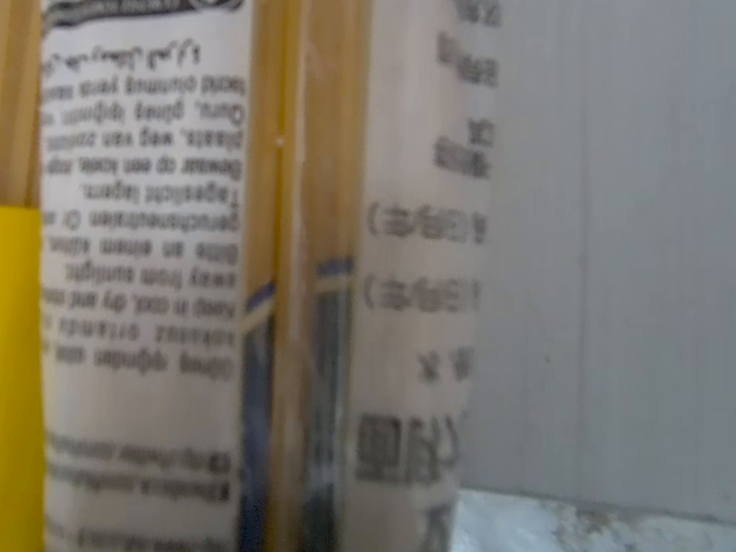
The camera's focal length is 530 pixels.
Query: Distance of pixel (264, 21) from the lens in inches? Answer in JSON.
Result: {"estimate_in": 2.4}
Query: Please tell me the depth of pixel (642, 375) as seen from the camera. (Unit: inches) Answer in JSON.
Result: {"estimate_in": 4.3}
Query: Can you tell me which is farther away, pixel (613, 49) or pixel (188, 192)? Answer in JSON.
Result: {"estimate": "pixel (613, 49)"}
